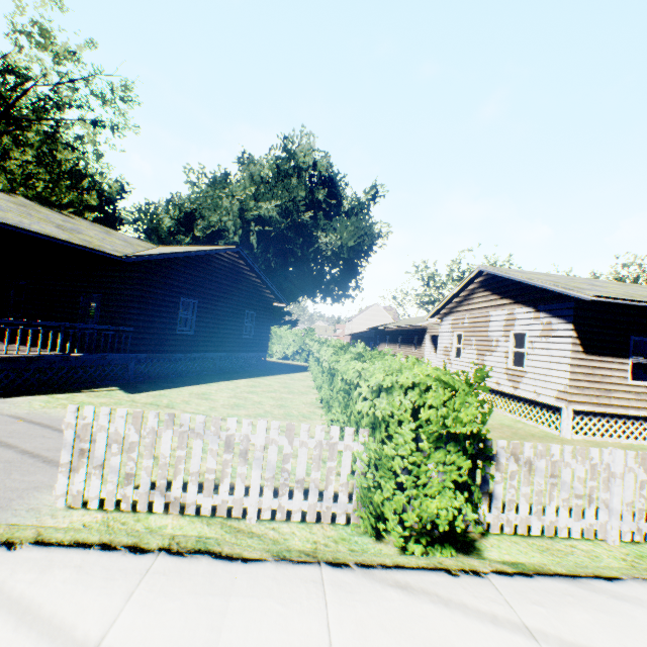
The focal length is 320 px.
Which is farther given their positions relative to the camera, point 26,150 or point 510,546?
point 26,150

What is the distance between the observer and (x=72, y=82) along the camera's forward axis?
22.5 metres

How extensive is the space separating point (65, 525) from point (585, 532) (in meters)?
6.66

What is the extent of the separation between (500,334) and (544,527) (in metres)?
11.4

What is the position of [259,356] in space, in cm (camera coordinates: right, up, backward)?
(-415, -212, -2091)

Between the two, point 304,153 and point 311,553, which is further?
point 304,153

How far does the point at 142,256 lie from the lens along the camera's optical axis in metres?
11.7

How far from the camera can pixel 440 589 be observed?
10.5 feet

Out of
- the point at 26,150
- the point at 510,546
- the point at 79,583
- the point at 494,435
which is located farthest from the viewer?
the point at 26,150

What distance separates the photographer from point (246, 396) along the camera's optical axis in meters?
11.9

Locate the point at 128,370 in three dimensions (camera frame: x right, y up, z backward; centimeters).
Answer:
(-735, -178, -1222)

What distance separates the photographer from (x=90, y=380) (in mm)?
10984

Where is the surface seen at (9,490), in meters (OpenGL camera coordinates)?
(-4.17, -2.22, -4.30)

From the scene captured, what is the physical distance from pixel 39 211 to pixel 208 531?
44.4 ft

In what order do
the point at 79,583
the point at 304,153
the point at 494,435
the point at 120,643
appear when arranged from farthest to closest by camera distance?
the point at 304,153 → the point at 494,435 → the point at 79,583 → the point at 120,643

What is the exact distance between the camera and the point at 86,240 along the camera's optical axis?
1075cm

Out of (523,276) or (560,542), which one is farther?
(523,276)

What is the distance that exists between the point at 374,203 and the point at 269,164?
633 inches

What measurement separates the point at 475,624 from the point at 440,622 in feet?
1.04

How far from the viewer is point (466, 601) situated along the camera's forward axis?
10.1 ft

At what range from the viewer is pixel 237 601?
2812 millimetres

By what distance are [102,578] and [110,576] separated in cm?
6

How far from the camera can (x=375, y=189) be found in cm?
4675
